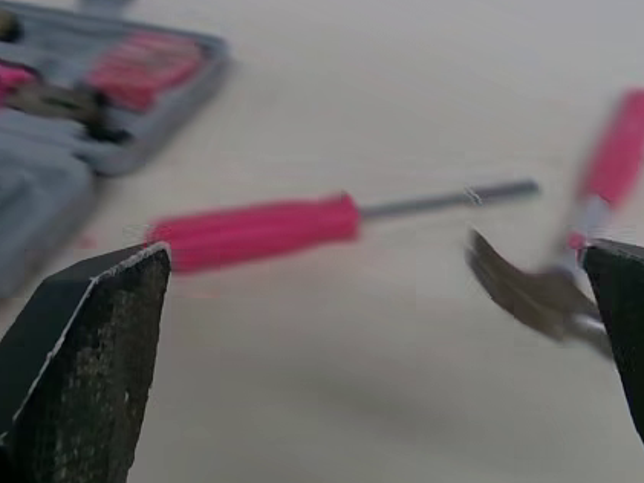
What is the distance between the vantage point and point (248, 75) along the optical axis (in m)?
0.338

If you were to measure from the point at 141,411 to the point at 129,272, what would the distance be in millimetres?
20

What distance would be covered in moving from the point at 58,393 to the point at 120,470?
0.76 inches

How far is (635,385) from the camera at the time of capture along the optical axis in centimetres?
8.7

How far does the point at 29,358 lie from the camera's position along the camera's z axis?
2.45 inches

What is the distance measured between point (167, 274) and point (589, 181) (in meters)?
0.219

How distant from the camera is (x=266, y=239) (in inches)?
9.45

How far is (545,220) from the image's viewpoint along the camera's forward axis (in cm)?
25.2

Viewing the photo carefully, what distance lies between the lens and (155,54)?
1.081ft

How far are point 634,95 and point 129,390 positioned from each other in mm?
311

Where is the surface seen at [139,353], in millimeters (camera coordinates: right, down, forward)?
(-26, 16, 86)

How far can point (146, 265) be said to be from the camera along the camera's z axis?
0.299 ft

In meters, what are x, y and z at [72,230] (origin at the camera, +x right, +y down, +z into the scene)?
(-0.104, -0.005, 0.250)

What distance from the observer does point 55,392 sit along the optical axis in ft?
0.204

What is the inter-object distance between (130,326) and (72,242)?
0.182 metres

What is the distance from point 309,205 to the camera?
0.245 m

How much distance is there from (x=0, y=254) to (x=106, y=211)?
49 mm

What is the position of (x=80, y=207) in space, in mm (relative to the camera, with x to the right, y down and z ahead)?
(-102, -15, 253)
